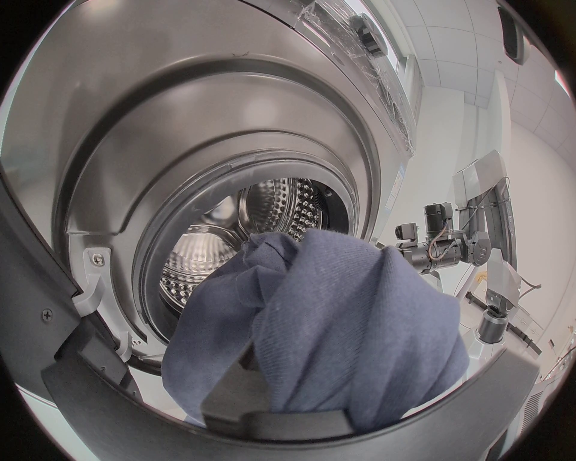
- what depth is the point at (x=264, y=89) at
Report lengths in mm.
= 87
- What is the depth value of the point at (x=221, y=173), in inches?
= 3.8
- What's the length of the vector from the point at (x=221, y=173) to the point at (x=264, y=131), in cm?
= 4.6
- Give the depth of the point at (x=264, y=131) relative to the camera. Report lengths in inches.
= 4.1
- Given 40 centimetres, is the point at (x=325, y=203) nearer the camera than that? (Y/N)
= Y
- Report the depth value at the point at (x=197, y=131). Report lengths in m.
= 0.079
